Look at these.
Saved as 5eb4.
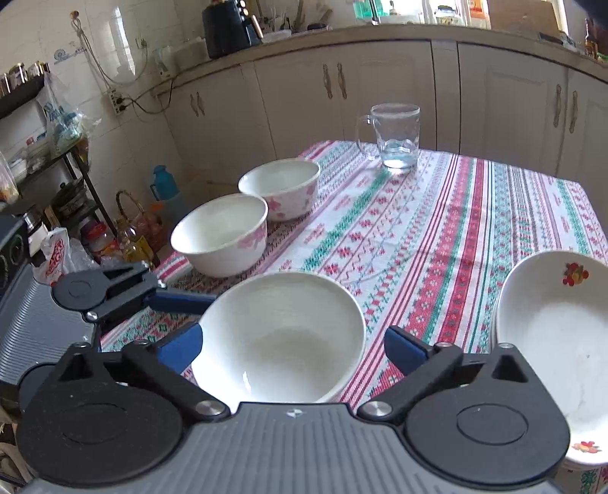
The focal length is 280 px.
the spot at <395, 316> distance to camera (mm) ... 225
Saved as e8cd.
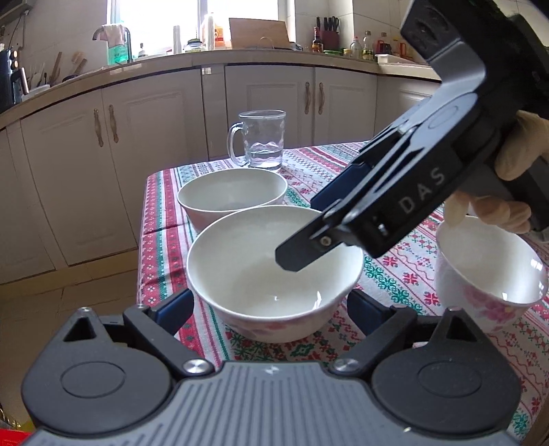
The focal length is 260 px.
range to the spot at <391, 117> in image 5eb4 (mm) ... 361
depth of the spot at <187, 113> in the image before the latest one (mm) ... 1445
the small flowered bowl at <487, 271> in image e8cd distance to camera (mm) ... 181
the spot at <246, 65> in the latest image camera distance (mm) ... 820
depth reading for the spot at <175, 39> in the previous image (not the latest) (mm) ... 1336
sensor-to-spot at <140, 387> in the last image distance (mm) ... 47
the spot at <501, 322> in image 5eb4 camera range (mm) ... 155
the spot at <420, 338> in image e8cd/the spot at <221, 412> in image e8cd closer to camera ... spot at <221, 412> in image e8cd
